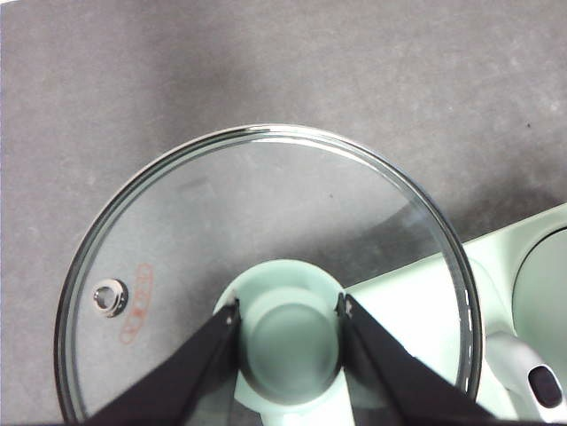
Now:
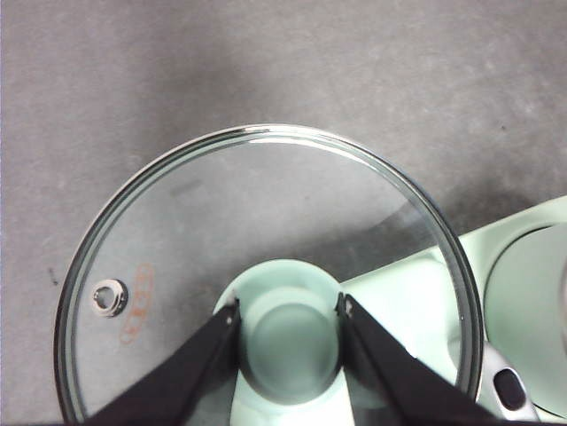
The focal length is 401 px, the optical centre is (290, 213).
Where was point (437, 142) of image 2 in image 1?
[462, 139]
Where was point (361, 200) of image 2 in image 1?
[385, 197]
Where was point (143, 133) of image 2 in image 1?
[169, 131]
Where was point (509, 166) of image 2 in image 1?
[535, 164]
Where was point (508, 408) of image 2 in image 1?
[544, 406]
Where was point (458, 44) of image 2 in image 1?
[482, 42]
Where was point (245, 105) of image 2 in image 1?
[270, 103]
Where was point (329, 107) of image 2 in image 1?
[353, 105]
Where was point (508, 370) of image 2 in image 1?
[543, 367]
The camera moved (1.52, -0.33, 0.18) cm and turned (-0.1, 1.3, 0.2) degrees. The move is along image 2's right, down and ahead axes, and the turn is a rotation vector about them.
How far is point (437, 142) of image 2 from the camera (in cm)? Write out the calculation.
Match in image 1: (462, 139)
Lens distortion: small
Corrected for the turn = (462, 139) rotated by (0.1, -1.3, -0.2) degrees = (451, 138)
Disparity in x = 451 − 437 = 14 px
Pixels from centre = 451 − 290 = 161 px
Depth = (focal length × move right − pixels from centre × move ahead) ÷ disparity = (401 × 1.52 − 161 × 0.18) ÷ 14 = (609.52 − 28.98) ÷ 14 = 580.54 ÷ 14 = 41.5 cm
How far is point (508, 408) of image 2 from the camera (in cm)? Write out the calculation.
Match in image 1: (544, 406)
Lens distortion: small
Corrected for the turn = (544, 406) rotated by (0.1, -1.3, -0.2) degrees = (532, 402)
Disparity in x = 532 − 508 = 24 px
Pixels from centre = 532 − 290 = 242 px
Depth = (focal length × move right − pixels from centre × move ahead) ÷ disparity = (401 × 1.52 − 242 × 0.18) ÷ 24 = (609.52 − 43.56) ÷ 24 = 565.96 ÷ 24 = 23.6 cm
